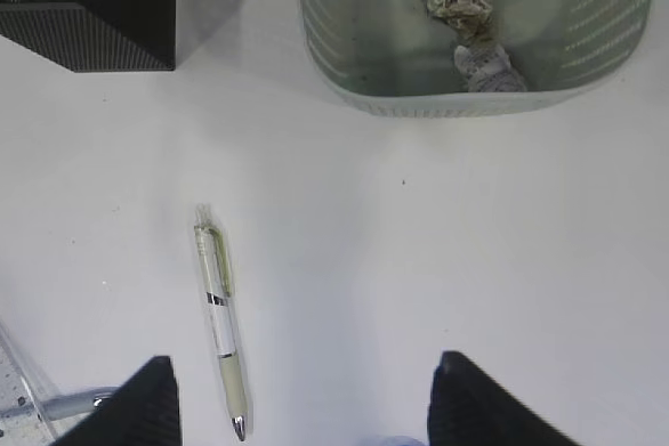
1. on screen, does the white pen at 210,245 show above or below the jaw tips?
Above
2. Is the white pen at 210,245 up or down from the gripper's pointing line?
Down
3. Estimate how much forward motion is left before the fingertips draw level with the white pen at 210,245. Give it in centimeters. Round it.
Approximately 22 centimeters
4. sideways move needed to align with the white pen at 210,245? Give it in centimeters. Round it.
Left by 5 centimeters
